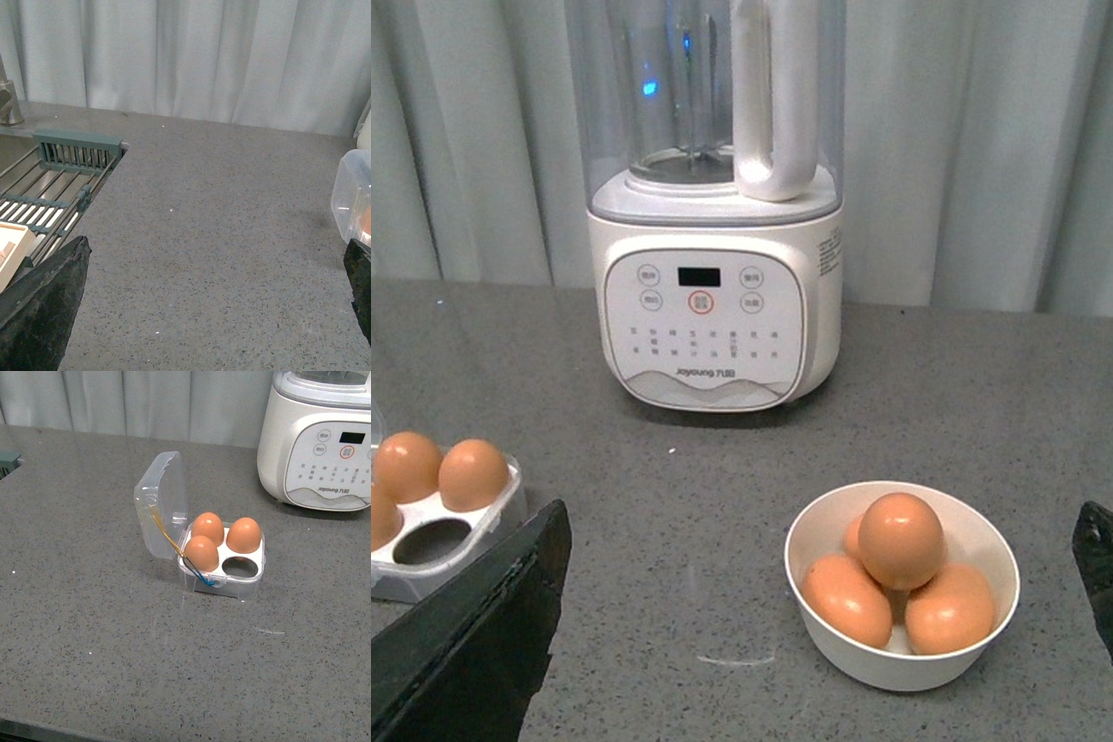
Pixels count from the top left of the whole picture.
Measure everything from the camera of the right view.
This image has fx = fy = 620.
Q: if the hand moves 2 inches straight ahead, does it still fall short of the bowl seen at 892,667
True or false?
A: true
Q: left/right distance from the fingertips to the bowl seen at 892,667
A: right by 54 millimetres
